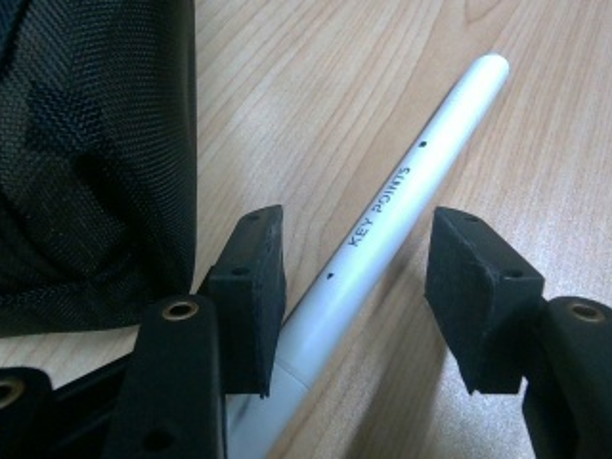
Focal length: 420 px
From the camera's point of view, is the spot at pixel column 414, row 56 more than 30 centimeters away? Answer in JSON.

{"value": false}

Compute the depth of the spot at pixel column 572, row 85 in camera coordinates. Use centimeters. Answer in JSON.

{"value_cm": 13.9}

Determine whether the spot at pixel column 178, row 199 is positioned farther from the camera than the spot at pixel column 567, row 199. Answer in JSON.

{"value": false}

